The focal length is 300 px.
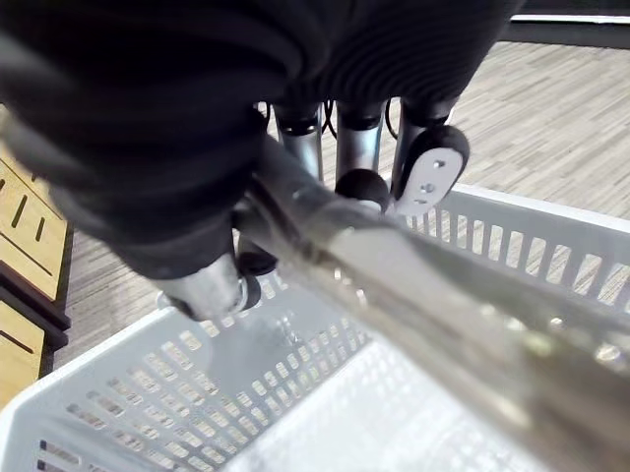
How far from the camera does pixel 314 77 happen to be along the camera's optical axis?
0.066 metres

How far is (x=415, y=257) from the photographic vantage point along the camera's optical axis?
0.225 feet

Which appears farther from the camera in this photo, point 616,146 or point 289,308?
point 616,146

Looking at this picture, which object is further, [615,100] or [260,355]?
[615,100]

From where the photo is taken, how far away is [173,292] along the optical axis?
0.290 ft

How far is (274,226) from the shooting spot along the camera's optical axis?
85 millimetres

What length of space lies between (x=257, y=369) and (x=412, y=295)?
21.6 centimetres

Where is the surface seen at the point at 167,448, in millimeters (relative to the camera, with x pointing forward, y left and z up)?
(233, 109, -158)

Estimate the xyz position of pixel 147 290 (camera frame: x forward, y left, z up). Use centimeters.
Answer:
(97.3, 52.2, -14.1)

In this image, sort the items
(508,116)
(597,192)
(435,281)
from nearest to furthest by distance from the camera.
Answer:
(435,281) < (597,192) < (508,116)

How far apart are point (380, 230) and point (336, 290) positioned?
1.9cm

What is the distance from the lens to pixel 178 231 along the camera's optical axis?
6.9 cm

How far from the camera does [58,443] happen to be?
0.586 feet

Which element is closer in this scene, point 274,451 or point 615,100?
point 274,451

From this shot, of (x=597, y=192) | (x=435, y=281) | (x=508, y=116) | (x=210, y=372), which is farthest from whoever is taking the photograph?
(x=508, y=116)

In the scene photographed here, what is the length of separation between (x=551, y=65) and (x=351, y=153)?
1.828 metres

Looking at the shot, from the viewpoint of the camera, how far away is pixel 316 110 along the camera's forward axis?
0.314 ft

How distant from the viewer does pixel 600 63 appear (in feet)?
4.055

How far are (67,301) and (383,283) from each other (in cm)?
130.3

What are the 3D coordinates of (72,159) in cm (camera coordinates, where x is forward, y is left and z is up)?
(5.2, 4.1, 1.5)

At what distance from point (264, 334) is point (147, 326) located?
3.41 inches

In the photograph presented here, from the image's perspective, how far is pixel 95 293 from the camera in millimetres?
1023
